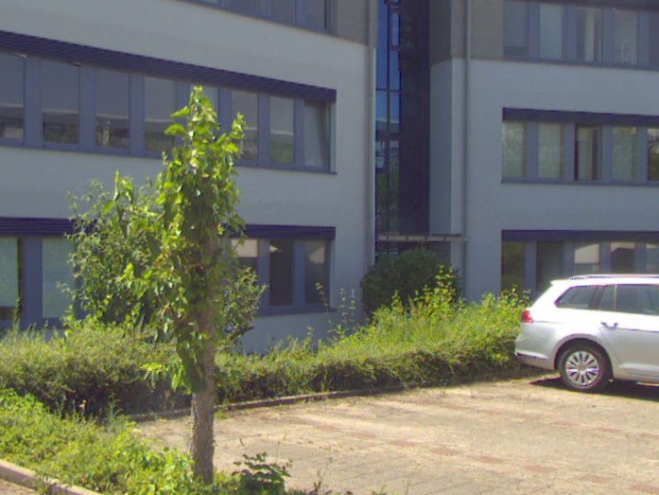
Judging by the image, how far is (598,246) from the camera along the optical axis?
93.6 ft

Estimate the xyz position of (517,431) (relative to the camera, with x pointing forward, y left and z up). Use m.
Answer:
(9.09, -1.67, -1.63)

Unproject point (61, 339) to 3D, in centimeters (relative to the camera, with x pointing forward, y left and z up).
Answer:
(832, 244, -81)

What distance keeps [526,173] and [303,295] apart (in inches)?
322

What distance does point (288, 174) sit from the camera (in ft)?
71.8

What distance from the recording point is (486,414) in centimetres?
1013

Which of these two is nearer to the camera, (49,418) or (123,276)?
(123,276)

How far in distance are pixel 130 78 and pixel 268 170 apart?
416 cm

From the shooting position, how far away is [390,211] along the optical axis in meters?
26.0

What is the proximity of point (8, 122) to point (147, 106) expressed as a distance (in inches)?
235

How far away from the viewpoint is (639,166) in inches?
1153

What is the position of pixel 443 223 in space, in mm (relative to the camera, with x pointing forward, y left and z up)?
(26623, -2968, 614)

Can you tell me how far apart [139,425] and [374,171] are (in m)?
16.7

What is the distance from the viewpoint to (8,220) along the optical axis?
16033 millimetres

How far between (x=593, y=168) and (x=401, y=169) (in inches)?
225

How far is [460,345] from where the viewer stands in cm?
1311

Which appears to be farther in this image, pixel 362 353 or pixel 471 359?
pixel 471 359

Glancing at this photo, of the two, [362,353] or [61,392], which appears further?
[362,353]

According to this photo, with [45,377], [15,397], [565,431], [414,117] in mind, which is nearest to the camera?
[15,397]

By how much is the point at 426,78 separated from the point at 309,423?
63.2ft

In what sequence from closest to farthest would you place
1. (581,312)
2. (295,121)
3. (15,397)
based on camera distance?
(15,397) → (581,312) → (295,121)

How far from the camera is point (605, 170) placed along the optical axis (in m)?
28.7

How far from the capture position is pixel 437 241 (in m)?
26.9
